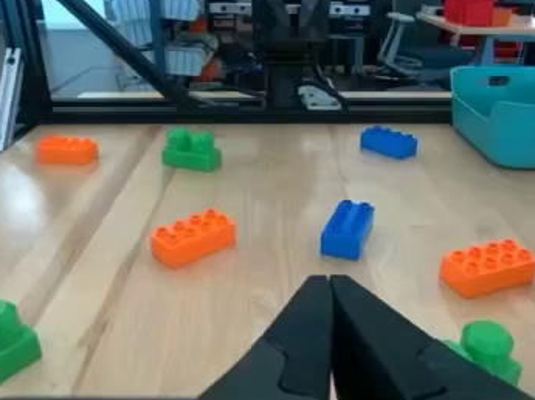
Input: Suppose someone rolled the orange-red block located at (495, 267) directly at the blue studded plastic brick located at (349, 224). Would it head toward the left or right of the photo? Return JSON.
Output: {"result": "left"}
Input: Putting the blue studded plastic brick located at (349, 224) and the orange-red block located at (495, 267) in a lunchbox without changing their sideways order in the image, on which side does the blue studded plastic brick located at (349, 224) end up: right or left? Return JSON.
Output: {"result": "left"}
